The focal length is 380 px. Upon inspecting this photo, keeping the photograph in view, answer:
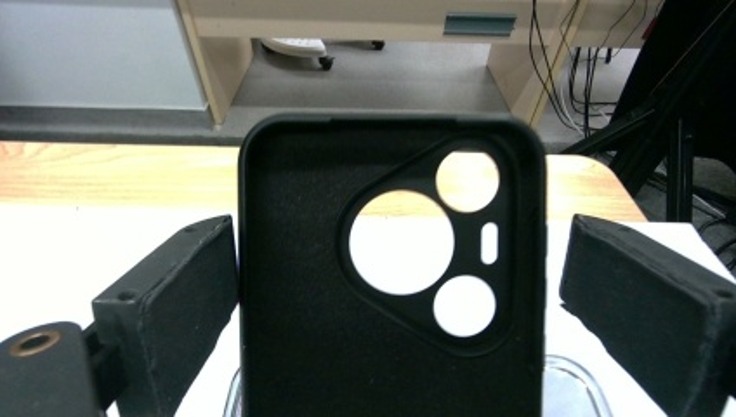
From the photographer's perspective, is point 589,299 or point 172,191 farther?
point 172,191

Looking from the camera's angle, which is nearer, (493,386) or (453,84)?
(493,386)

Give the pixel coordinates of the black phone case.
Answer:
(391, 287)

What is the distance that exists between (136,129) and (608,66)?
200.6 centimetres

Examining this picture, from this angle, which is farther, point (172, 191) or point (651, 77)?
point (651, 77)

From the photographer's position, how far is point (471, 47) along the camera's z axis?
1979 millimetres

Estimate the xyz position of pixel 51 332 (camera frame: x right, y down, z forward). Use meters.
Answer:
(-0.051, 0.020, 0.061)

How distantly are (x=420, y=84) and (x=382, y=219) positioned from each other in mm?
1565

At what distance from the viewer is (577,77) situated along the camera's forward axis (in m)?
1.430

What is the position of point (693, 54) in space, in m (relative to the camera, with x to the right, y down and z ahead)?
(0.763, -0.357, 0.876)

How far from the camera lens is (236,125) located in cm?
143.8

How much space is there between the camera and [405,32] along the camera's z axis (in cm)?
118.3

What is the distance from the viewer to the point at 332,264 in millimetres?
99

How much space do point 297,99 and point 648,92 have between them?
3.918 ft

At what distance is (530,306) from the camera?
0.088 meters

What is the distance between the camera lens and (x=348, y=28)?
1181mm

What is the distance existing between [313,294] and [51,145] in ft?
1.141

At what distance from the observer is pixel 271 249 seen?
8.9cm
